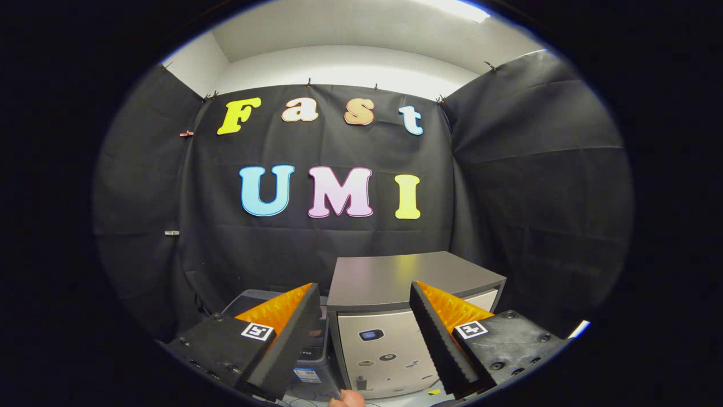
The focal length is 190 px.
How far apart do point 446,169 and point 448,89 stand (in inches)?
36.79

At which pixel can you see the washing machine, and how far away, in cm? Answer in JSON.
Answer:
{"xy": [395, 319], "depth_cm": 28.0}

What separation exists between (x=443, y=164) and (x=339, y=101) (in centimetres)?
83.4

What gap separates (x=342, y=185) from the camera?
101.1 cm

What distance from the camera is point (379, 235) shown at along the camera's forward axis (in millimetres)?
1018

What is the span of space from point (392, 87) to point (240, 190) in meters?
1.312

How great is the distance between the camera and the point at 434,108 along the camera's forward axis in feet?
3.837

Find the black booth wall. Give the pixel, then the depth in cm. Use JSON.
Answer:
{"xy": [339, 244], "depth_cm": 96.6}

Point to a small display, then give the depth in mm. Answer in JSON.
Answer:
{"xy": [370, 334], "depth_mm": 282}

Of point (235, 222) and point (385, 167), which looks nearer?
point (235, 222)

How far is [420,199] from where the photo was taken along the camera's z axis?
1.081m

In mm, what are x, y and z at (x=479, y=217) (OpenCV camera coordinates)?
(663, 84, 898)

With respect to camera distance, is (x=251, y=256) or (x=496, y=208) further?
(x=251, y=256)

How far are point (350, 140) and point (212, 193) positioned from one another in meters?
0.905

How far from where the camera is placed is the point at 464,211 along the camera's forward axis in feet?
3.269

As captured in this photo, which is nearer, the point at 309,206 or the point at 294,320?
the point at 294,320

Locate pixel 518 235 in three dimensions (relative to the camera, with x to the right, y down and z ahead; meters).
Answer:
(0.711, 0.155, 0.612)

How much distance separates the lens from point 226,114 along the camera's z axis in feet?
2.960

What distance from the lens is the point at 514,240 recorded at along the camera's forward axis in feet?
2.087

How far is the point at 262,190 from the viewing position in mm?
914
